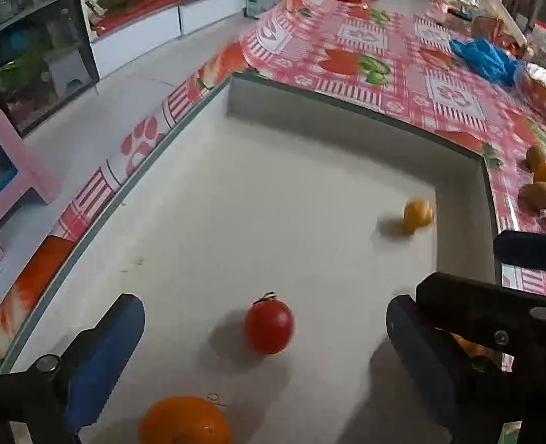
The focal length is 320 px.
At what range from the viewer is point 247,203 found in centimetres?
20.0

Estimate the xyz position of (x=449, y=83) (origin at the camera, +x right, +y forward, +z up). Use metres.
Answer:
(0.235, 0.344, 0.179)

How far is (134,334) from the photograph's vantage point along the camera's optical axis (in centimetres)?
10.2

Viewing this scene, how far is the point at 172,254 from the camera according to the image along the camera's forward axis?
174 mm

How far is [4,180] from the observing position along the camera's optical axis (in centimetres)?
71.1

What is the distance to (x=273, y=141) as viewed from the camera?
0.237 meters

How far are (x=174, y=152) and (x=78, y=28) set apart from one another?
1.311 meters

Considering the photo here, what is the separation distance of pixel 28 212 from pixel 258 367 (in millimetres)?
1062

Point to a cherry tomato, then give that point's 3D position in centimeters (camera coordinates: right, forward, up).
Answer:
(269,326), at (-0.1, 13.3, -4.5)

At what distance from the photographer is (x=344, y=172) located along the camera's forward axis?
223 millimetres

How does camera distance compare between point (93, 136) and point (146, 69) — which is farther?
point (146, 69)

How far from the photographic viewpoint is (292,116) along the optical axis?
23.9 cm

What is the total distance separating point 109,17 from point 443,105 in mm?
1515

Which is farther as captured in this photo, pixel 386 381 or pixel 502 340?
pixel 386 381

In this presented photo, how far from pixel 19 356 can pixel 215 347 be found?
9.7 cm

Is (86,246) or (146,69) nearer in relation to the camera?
(86,246)

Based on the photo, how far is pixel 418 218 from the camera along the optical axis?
189 mm

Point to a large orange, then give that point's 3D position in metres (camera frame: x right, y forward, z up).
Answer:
[184,437], at (-0.031, 0.092, -0.078)

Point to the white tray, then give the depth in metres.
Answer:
[313, 176], 0.218 metres

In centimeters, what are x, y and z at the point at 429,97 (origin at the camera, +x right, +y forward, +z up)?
(17.9, 31.0, 13.9)
